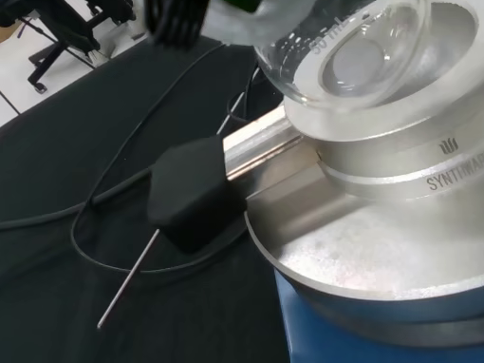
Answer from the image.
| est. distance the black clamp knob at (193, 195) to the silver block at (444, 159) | 8.1 cm |
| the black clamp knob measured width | 3.1 cm |
